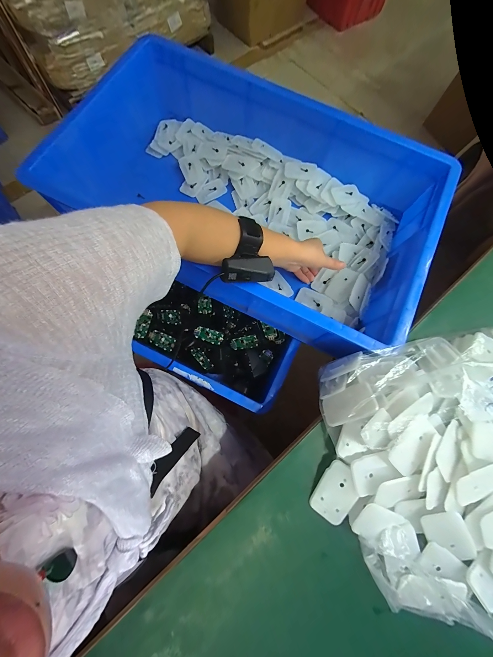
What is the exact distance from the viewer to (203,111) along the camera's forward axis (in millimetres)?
531

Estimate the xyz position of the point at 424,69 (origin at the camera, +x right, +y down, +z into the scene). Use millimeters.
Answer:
(1009, -1471, 1352)

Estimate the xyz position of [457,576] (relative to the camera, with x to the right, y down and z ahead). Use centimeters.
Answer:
(23.9, 28.1, 27.0)

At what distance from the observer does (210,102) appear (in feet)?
1.691

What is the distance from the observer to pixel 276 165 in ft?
1.710

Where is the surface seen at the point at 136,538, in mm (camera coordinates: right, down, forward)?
(-104, 198, 225)

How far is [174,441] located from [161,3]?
69.32 inches

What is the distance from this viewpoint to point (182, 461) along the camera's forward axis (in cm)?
36.0

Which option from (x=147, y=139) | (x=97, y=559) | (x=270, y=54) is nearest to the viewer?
(x=97, y=559)

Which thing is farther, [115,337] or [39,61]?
[39,61]

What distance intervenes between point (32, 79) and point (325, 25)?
61.21 inches

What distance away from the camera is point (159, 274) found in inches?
9.40

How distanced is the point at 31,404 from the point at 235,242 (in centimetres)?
25.7

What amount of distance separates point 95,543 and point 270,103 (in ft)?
2.289

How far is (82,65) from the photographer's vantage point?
3.387 feet

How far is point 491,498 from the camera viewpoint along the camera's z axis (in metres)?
0.274

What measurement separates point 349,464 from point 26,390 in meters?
0.328

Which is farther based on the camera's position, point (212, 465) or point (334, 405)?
point (212, 465)

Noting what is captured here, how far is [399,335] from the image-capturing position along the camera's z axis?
1.120ft

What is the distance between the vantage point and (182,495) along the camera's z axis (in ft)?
1.159

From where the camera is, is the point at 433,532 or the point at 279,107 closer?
the point at 433,532

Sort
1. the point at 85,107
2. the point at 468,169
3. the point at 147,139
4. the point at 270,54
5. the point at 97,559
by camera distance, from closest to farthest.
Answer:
the point at 97,559, the point at 85,107, the point at 147,139, the point at 468,169, the point at 270,54

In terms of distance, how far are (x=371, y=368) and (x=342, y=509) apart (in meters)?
0.176
